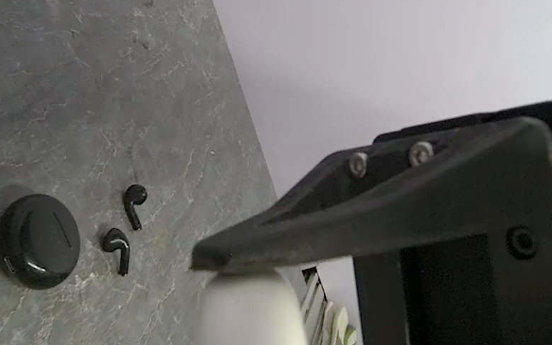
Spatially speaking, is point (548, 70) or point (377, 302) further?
point (548, 70)

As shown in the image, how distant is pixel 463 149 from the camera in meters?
0.107

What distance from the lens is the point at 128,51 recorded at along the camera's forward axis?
428mm

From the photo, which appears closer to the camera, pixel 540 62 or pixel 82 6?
pixel 82 6

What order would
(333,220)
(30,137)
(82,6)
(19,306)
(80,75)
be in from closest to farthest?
(333,220), (19,306), (30,137), (80,75), (82,6)

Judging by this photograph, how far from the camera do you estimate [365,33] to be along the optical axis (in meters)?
0.720

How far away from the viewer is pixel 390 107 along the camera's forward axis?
0.734 metres

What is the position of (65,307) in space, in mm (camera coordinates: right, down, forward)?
(-126, 75, 280)

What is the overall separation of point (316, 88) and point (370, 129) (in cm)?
10.1

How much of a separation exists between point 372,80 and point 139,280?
49.4 cm

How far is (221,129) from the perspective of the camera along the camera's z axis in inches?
23.34

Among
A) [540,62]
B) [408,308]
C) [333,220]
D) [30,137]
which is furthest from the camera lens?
[540,62]

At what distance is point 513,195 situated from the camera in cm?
10.7

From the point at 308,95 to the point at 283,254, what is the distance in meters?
0.679

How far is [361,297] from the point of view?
162mm

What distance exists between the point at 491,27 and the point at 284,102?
0.310 metres

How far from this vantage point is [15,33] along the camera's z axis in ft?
0.980

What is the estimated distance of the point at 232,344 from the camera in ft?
0.268

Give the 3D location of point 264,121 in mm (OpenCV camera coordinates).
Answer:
(-21, -78, 777)

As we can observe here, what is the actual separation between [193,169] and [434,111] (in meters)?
0.403

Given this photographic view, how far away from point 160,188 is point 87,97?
10.1cm

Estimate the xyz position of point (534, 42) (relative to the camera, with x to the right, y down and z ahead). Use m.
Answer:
(0.352, -0.168, 0.677)

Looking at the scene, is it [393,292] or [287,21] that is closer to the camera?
[393,292]
